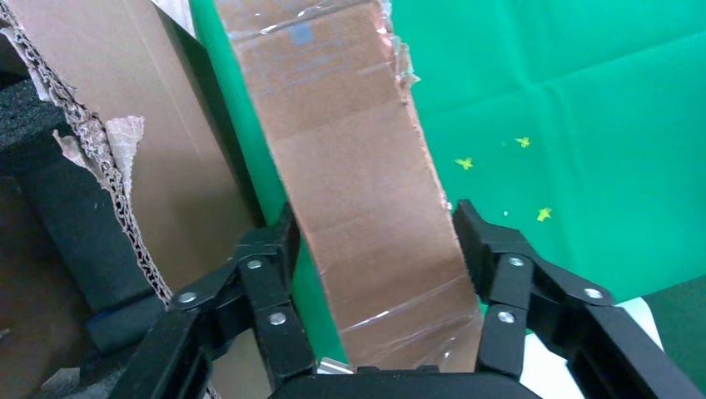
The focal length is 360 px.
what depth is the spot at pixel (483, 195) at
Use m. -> 0.403 meters.
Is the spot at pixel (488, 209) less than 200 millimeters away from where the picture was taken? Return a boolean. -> False
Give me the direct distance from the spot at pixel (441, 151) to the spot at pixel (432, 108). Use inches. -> 1.9 inches.
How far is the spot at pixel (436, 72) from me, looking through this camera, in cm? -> 38.5 centimeters.
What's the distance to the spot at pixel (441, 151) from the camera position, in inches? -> 15.6 inches.
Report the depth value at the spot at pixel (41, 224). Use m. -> 0.371 meters.
